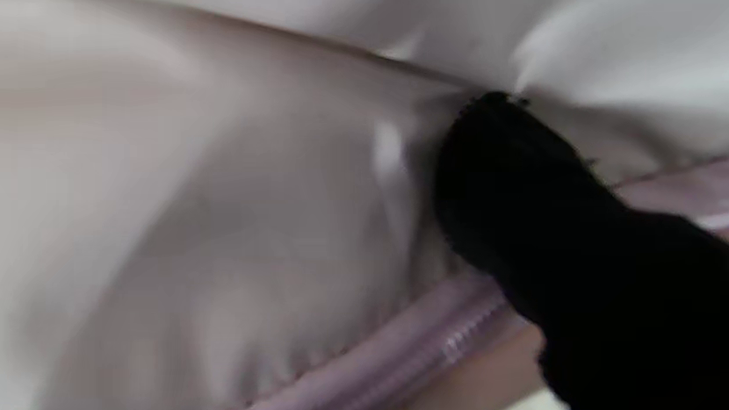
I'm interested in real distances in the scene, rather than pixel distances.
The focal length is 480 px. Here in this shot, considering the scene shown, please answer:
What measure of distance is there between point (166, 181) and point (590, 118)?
0.285ft

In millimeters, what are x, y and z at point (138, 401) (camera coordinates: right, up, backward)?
(-42, -37, -85)

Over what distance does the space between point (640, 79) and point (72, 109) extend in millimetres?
109

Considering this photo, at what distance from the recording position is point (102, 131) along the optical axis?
7.9 centimetres

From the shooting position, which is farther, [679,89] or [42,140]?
[679,89]

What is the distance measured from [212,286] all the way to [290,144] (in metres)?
0.031

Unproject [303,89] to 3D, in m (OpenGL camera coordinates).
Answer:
(-0.011, 0.021, -0.087)

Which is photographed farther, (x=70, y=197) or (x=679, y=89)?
(x=679, y=89)

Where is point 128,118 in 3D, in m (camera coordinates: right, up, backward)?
(-0.042, 0.016, -0.080)

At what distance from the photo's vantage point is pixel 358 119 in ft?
0.296

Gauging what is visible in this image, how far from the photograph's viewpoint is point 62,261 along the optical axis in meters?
0.080

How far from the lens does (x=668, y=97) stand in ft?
0.355

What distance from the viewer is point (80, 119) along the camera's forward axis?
7.8 centimetres

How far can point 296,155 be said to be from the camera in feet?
0.290

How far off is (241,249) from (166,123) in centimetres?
2.7

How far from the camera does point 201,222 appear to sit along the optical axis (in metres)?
0.086

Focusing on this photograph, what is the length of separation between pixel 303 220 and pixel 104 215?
0.037 m

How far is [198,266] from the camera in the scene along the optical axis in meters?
0.087

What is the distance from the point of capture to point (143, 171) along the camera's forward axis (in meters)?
0.081
